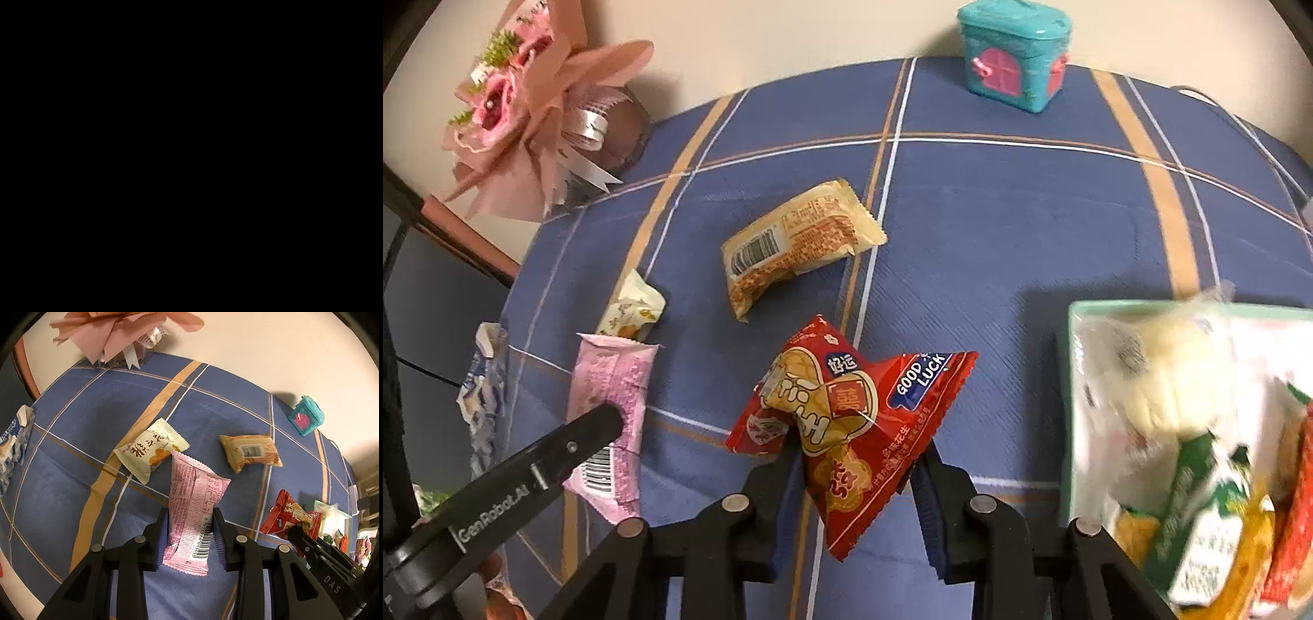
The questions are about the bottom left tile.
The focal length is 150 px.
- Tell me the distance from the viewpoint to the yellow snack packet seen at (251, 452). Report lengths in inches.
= 7.6
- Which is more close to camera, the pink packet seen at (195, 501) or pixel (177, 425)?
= pink packet seen at (195, 501)
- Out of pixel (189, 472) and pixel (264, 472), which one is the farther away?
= pixel (264, 472)
